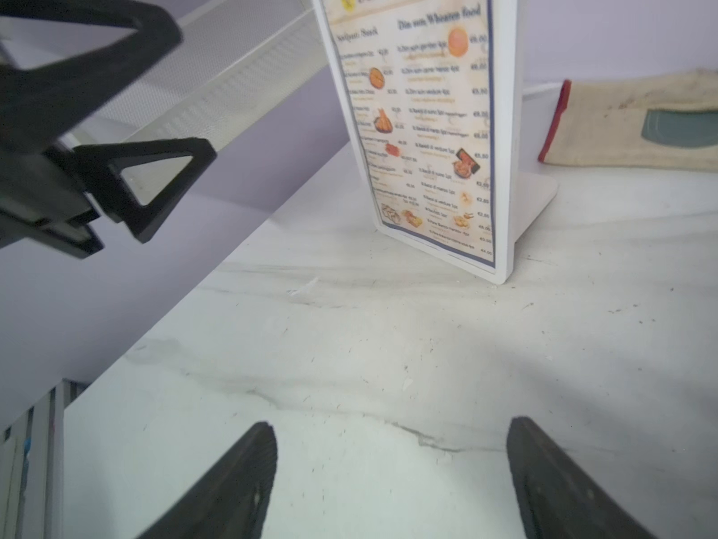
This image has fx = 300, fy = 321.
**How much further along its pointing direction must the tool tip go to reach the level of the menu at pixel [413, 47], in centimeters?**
16.8 cm from the fingertips.

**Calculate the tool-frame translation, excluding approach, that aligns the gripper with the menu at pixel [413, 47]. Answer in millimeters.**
Shift 14 mm right and 117 mm up.

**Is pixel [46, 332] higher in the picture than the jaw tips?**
Yes.

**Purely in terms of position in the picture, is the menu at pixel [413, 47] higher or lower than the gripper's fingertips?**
The menu at pixel [413, 47] is higher in the picture.

